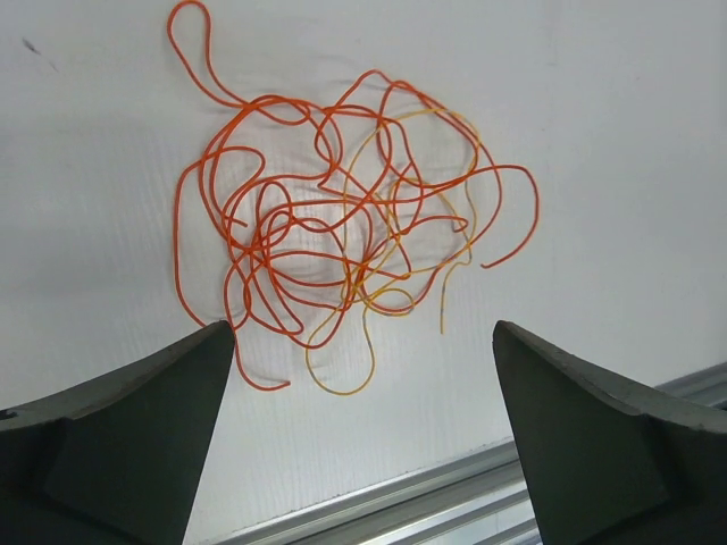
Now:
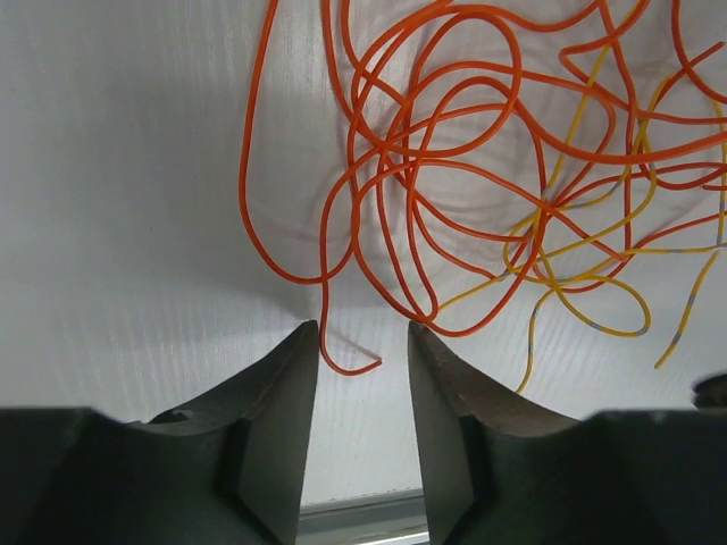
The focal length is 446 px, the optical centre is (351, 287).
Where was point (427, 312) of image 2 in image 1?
[306, 339]
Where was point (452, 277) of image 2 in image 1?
[316, 315]
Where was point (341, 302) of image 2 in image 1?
[249, 342]
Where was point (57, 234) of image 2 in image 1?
[81, 330]
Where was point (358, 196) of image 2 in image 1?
[242, 278]
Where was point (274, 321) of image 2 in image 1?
hidden
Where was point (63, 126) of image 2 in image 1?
[84, 273]
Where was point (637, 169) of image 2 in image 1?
[399, 230]
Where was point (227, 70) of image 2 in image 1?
[161, 231]
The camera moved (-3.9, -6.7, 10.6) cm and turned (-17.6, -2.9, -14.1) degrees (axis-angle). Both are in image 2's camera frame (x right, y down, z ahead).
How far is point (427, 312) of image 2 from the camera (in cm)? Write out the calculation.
Match in image 1: (306, 339)
Lens distortion: small
Without the rotation = (306, 339) rotated by (17.6, 2.9, 14.1) degrees = (334, 192)
Disparity in y = 192 − 312 = -120 px
Pixels from centre = 192 − 287 = -95 px
Depth = (focal length × move down − pixels from centre × move ahead) ÷ disparity = (446 × (-6.7) − (-95) × 10.6) ÷ (-120) = (-2988.2 − (-1007)) ÷ (-120) = -1981.2 ÷ (-120) = 16.5 cm
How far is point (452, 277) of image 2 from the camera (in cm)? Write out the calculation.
Match in image 1: (316, 315)
Lens distortion: small
Without the rotation = (316, 315) rotated by (17.6, 2.9, 14.1) degrees = (349, 170)
Disparity in y = 170 − 277 = -107 px
Pixels from centre = 170 − 287 = -117 px
Depth = (focal length × move down − pixels from centre × move ahead) ÷ disparity = (446 × (-6.7) − (-117) × 10.6) ÷ (-107) = (-2988.2 − (-1240.2)) ÷ (-107) = -1748 ÷ (-107) = 16.3 cm
